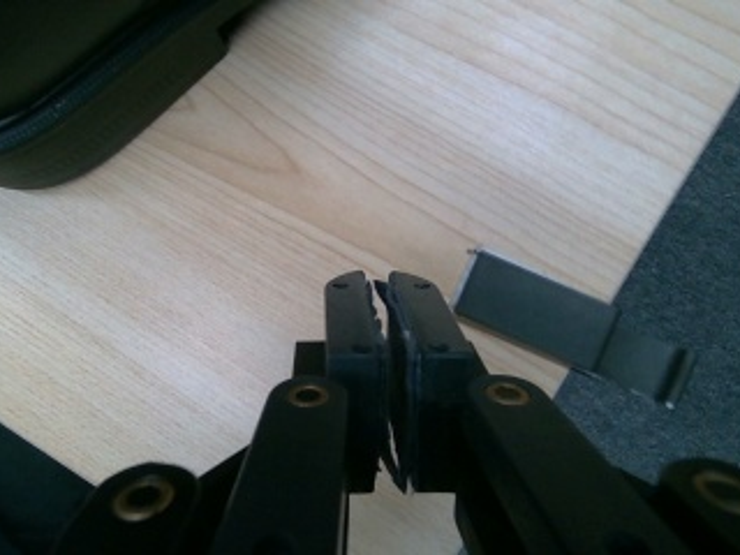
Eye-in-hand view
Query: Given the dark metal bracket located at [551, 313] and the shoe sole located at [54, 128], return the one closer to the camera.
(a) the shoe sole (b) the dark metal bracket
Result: (a) the shoe sole
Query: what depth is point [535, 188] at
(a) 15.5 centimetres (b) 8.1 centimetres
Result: (a) 15.5 centimetres
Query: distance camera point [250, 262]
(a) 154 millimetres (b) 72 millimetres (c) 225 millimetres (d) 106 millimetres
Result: (a) 154 millimetres
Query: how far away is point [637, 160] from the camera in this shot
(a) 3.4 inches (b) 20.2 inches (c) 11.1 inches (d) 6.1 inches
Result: (d) 6.1 inches
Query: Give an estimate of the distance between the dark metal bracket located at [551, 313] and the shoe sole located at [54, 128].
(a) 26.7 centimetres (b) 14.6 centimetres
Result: (b) 14.6 centimetres
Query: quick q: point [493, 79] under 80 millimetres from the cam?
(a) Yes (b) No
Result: (b) No
